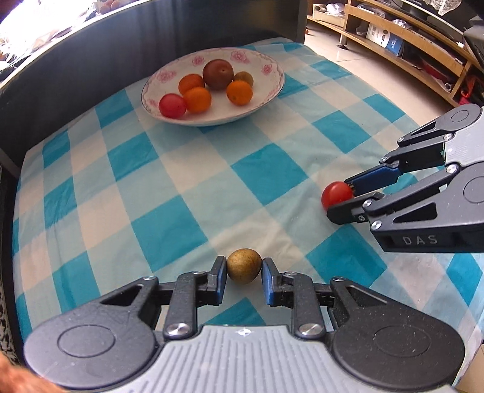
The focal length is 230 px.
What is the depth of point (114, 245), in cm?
18.2
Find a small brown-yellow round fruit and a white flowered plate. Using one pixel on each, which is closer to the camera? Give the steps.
Small brown-yellow round fruit: pixel (244, 265), depth ≈ 13.9 cm
White flowered plate: pixel (268, 86), depth ≈ 25.3 cm
Comparison: 13.9 < 25.3
Closer: small brown-yellow round fruit
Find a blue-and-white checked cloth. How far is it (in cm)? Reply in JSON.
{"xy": [169, 187], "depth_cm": 21.0}
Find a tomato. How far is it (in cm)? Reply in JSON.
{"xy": [334, 195], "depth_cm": 17.4}
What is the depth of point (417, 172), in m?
0.206
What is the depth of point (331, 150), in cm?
22.4
